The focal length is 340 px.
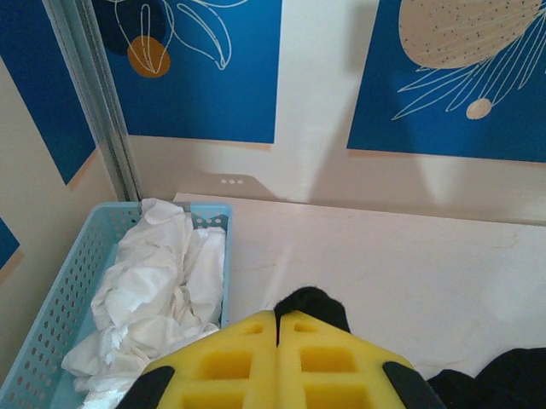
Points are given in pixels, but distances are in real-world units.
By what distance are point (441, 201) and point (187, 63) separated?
511 millimetres

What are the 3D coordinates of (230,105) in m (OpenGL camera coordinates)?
(-0.067, 0.155, -0.527)

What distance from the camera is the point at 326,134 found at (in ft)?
1.82

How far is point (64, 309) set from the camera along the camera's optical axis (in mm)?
408

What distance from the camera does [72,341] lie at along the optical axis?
42.2cm

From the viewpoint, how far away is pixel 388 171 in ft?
1.96

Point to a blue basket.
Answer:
(51, 324)

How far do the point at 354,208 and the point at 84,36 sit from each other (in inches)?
20.45

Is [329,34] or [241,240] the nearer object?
[329,34]

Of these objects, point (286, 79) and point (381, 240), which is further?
point (381, 240)

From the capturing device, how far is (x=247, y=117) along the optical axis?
21.22 inches

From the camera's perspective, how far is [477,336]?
1.528 ft

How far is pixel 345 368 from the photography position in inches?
2.81

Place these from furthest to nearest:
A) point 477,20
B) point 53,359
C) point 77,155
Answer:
point 77,155
point 477,20
point 53,359

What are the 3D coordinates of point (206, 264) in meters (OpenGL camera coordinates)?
(-0.087, -0.079, -0.437)

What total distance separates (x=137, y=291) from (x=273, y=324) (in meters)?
0.34

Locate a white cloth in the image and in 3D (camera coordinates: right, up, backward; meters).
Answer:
[162,281], at (-0.133, -0.093, -0.401)

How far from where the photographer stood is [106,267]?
512 mm

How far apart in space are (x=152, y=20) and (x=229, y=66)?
0.12 m
